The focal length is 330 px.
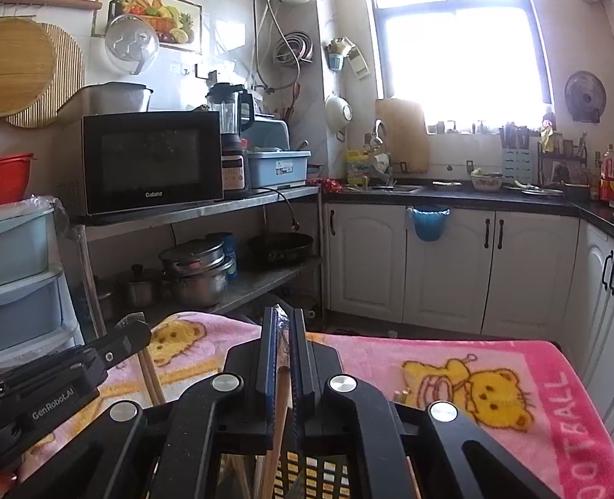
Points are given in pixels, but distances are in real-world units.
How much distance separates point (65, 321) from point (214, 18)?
5.031 ft

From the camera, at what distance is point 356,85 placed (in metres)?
1.92

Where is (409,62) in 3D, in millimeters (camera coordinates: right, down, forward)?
(698, -1212, 1813)

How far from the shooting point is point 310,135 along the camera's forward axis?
184.1 cm

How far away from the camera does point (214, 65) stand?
4.559 ft

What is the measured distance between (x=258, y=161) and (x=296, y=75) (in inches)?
30.83

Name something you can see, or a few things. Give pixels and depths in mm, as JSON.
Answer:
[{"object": "microwave", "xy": [152, 165], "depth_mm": 763}, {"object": "metal rack", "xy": [200, 213], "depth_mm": 960}, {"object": "pink bear-print blanket", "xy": [498, 368], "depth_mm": 447}]

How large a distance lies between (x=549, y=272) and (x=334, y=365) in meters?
1.48

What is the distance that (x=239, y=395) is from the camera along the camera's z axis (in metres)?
0.08

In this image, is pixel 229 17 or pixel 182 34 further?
pixel 229 17

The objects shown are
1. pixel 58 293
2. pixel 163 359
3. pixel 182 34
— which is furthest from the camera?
pixel 182 34

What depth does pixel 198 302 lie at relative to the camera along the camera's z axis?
40.79 inches

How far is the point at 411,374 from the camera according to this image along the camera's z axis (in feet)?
1.55

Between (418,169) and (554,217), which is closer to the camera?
(554,217)

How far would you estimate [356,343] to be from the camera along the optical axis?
0.58 meters

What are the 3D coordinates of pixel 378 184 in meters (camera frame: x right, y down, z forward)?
(0.403, -0.359, 1.774)

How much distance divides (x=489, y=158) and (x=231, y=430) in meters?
1.98

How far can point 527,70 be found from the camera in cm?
143.0
